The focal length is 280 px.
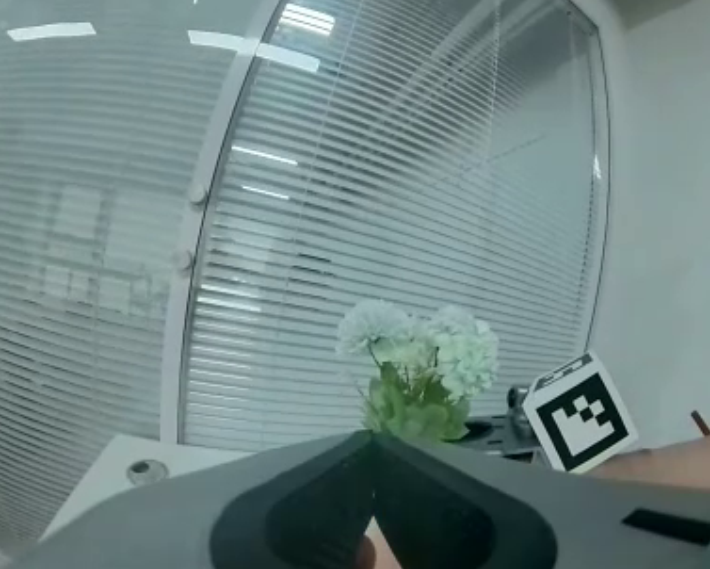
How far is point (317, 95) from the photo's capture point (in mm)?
486

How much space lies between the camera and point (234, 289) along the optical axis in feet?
1.54

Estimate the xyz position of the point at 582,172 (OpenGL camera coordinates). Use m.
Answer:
(0.751, 0.382, -0.752)

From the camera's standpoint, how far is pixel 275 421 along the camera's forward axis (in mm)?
504

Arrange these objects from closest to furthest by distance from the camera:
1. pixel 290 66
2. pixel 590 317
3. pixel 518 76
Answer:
1. pixel 290 66
2. pixel 518 76
3. pixel 590 317

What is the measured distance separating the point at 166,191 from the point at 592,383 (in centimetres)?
59.0

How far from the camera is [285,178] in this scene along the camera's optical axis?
0.48m

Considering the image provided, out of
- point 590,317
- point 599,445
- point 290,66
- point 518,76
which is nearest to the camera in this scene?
point 599,445

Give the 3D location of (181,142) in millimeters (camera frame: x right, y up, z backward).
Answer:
(-294, 242, -418)

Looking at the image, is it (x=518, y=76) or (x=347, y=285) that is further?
(x=518, y=76)

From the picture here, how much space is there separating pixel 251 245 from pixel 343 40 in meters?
0.47

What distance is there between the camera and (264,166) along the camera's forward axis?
471 millimetres

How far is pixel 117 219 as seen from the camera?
399 millimetres

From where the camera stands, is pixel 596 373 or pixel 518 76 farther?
pixel 518 76

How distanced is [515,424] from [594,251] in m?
0.89

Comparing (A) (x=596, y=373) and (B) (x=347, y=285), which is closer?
(A) (x=596, y=373)

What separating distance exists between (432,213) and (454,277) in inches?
5.87

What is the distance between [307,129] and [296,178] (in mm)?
97

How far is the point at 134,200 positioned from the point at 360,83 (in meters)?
0.47

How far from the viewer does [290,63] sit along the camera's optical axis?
1.525 ft

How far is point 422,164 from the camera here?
0.56 metres

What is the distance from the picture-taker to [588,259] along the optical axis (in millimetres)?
773

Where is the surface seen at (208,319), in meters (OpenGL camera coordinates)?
(-0.253, -0.059, -0.460)
